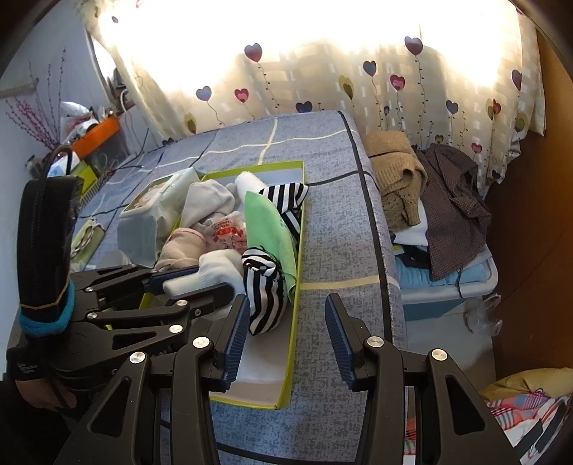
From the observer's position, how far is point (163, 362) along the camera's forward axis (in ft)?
0.213

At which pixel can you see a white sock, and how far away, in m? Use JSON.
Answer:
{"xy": [218, 271], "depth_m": 0.167}

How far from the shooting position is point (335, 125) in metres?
0.411

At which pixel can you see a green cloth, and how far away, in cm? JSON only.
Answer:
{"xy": [265, 225], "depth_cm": 19.2}

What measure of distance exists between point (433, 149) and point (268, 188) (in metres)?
0.676

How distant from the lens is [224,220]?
0.234 m

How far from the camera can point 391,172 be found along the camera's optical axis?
0.404m

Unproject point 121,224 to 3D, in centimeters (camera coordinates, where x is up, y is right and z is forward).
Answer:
(2.4, -20.7, 22.0)

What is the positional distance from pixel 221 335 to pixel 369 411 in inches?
2.49

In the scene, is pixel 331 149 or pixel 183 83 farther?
pixel 183 83

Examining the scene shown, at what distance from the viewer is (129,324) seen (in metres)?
0.097

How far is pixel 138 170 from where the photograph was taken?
1.716 feet

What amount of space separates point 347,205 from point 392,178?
0.229 metres

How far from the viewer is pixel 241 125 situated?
0.523m

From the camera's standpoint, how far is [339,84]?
1.611 ft

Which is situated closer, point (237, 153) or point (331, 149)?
point (331, 149)

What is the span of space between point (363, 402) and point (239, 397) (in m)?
0.096

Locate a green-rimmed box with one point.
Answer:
(292,322)

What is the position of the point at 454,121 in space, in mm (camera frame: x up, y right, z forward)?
(400, 556, 480)
